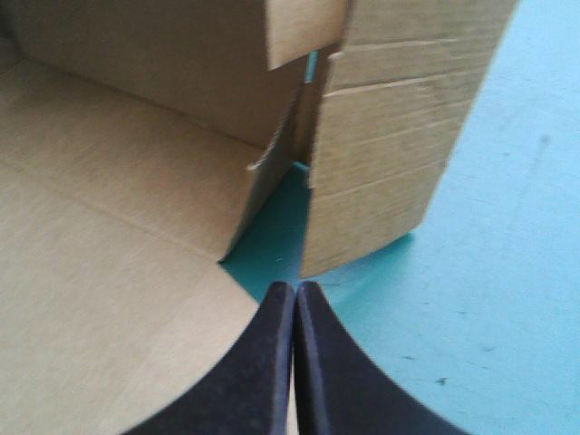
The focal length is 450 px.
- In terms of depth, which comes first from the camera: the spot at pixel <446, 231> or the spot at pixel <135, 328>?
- the spot at pixel <135, 328>
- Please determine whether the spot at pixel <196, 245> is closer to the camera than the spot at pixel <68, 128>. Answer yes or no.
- yes
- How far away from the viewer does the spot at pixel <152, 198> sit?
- around 30.6cm
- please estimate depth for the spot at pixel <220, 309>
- around 25.7cm
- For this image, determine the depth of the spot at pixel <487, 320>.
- around 25.7cm
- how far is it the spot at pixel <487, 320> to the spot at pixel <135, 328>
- around 19.8cm
